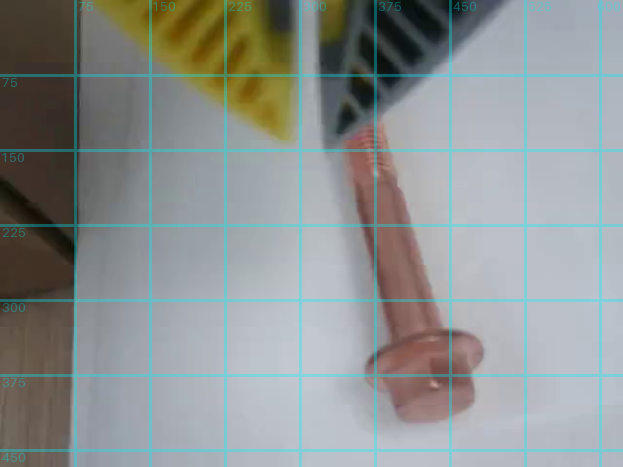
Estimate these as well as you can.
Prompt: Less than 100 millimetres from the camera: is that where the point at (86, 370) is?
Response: No

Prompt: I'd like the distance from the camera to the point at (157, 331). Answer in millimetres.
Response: 179 millimetres

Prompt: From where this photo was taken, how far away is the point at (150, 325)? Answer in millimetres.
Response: 178 millimetres

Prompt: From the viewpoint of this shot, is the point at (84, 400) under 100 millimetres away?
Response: No

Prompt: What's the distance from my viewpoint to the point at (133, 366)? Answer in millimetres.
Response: 177 millimetres

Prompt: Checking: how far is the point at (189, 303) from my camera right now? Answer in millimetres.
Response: 182 millimetres

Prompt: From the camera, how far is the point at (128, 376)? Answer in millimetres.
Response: 176 millimetres

